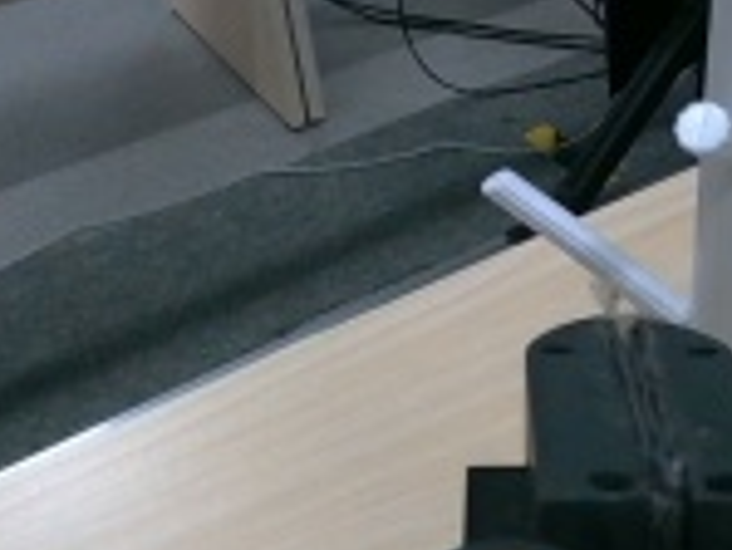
the depth at the surface at 346,12, in m?
Answer:
1.97 m.
Where along the depth axis is the surface at 297,331, counting from the camera, in m?
Answer:
1.38 m.
What is the distance between the surface at 297,331 and the surface at 27,532, measured point to point, in m?
Answer:
1.01 m.
Where along the depth axis is the surface at 76,149, counting from the camera, in m?
Answer:
1.75 m.
